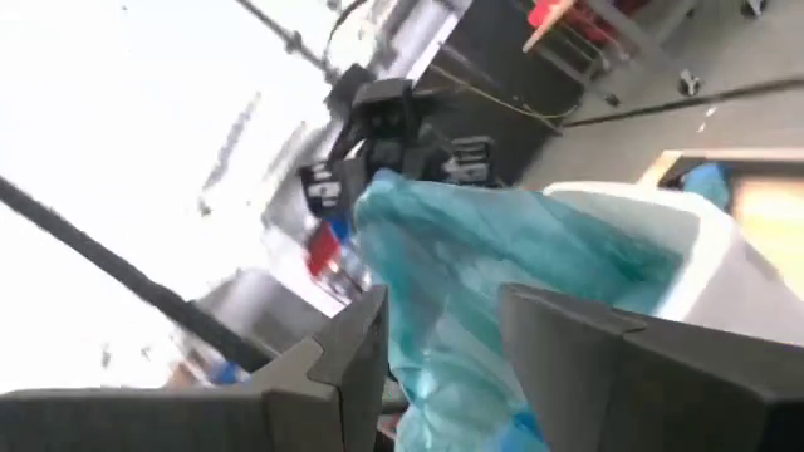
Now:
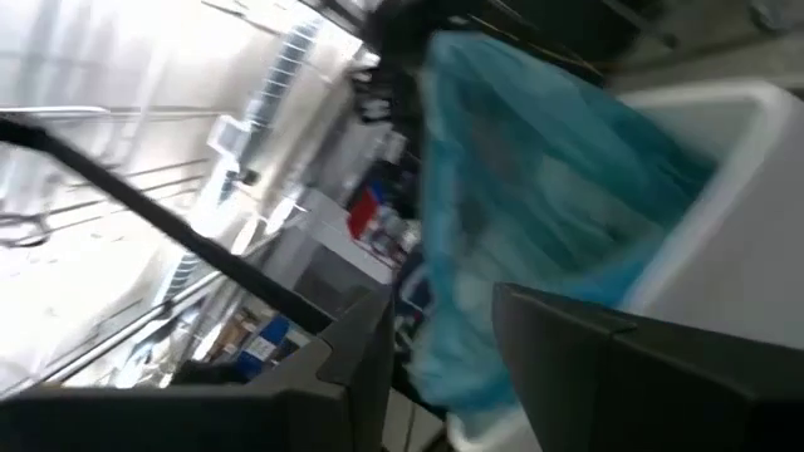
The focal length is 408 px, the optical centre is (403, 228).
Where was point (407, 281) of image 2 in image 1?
hidden
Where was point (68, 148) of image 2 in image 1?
[11, 188]
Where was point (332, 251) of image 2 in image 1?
[290, 291]
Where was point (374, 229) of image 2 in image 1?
[335, 270]
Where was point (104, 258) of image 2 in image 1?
[36, 298]
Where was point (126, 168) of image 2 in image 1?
[71, 202]
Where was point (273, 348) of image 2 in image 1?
hidden
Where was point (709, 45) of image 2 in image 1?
[645, 106]
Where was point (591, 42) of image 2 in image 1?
[543, 97]
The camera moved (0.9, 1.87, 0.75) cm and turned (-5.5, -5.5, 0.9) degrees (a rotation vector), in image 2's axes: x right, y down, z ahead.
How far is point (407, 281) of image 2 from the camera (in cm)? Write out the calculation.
Match in image 1: hidden, so can't triangulate
Depth: about 269.2 cm
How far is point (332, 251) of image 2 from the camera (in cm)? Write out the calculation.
Match in image 1: (290, 291)
Lens distortion: small
Without the rotation = (290, 291) rotated by (5.5, 5.5, -0.9) degrees = (333, 252)
Shift in x = 333 - 332 = 1 px, too small to triangulate
Depth: about 488.4 cm
